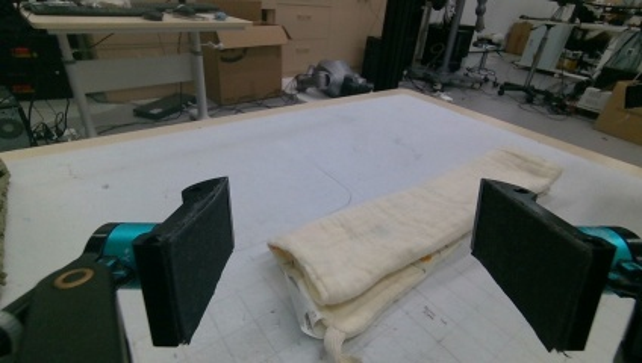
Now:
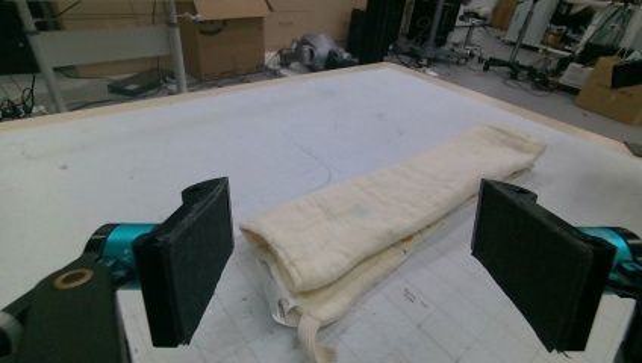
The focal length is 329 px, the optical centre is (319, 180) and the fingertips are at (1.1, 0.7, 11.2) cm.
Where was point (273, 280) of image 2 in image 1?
[300, 294]
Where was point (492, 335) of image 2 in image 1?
[511, 353]
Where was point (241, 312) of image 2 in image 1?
[270, 323]
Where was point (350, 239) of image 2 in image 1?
[372, 257]
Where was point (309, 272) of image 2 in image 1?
[335, 287]
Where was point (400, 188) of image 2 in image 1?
[418, 209]
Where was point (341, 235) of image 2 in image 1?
[363, 253]
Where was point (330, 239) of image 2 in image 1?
[353, 257]
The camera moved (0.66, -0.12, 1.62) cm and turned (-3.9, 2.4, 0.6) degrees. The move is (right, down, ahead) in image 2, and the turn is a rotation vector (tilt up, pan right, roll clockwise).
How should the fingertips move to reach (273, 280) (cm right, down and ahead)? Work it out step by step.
Same point in image 1: (300, 294)
Lens distortion: small
Without the rotation = (300, 294) rotated by (3.9, -2.4, -0.6) degrees = (288, 270)
Parallax in x = 288 − 273 = 15 px
Pixels from centre = 288 − 319 = -31 px
Depth = (focal length × move right − pixels from centre × move ahead) ÷ parallax = (329 × 0.66 − (-31) × 1.62) ÷ 15 = (217.14 − (-50.22)) ÷ 15 = 267.36 ÷ 15 = 17.8 cm
Right of the camera = (x − centre x) × depth ÷ focal length = (273 − 319) × 17.8 ÷ 329 = -2.5 cm
Down from the camera = (y − centre y) × depth ÷ focal length = (280 − 180) × 17.8 ÷ 329 = 5.4 cm
From the fingertips = (right, down, depth) − fingertips = (-2.5, 5.4, 17.8) − (1.1, 0.7, 11.2) = (-3.6, 4.7, 6.6) cm
Between the fingers? no
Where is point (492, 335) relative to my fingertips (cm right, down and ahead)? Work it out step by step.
Same point in image 1: (511, 353)
Lens distortion: small, but the shift is too small to rely on once the turn is undone
Estimated depth ≈ 18.0 cm
Right of the camera ≈ 9.6 cm
Down from the camera ≈ 8.6 cm
From the fingertips = (right, down, depth) − fingertips = (9.6, 8.6, 18.0) − (1.1, 0.7, 11.2) = (8.5, 7.9, 6.8) cm
Between the fingers? no
